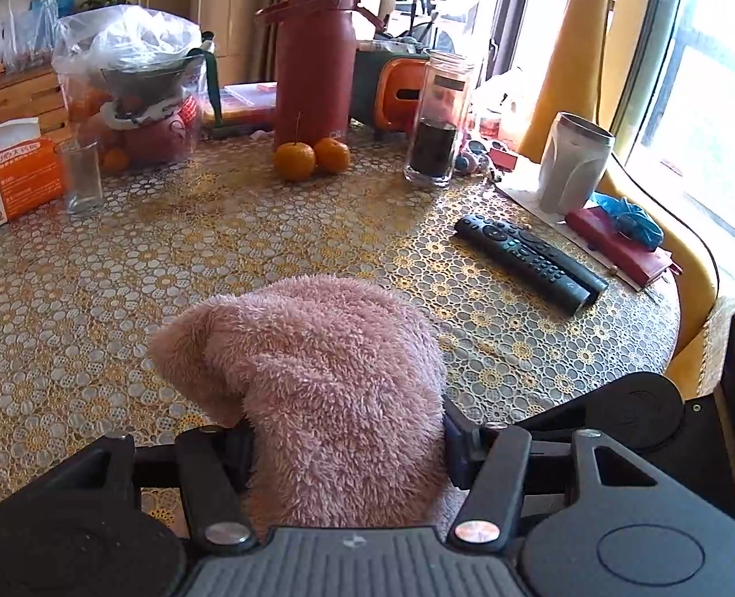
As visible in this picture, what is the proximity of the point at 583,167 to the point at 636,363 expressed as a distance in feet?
0.90

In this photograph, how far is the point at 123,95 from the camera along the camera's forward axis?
41.9 cm

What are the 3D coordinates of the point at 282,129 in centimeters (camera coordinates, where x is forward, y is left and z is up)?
(53.2, 11.2, 22.7)

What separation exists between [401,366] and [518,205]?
1.674ft

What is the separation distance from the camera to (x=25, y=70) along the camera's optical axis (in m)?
1.03

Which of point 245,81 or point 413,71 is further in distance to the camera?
point 245,81

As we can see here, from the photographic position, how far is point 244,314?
117 mm

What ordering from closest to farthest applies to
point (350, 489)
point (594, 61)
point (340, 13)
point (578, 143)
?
point (350, 489)
point (340, 13)
point (578, 143)
point (594, 61)

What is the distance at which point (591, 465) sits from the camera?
0.239 feet

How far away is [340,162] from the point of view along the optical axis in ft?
1.69

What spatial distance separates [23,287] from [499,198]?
0.58 metres

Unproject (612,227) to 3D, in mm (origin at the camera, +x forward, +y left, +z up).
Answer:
(521, -342, 101)

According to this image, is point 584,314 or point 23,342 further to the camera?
point 584,314

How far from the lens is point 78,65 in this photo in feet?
1.11

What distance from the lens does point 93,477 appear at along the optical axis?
7.1cm

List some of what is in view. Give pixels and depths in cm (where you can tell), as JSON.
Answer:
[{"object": "bagged bowl", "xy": [135, 74], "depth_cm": 38.9}, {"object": "tissue box", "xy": [9, 176], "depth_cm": 33.3}, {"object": "red flask", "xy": [314, 62], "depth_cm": 47.1}, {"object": "round table", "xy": [72, 324], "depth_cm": 27.9}, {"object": "glass jar", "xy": [437, 119]}, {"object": "steel tumbler", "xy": [571, 159], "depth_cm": 49.1}]

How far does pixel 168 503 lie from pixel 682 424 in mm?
257

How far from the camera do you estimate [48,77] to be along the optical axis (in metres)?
1.05
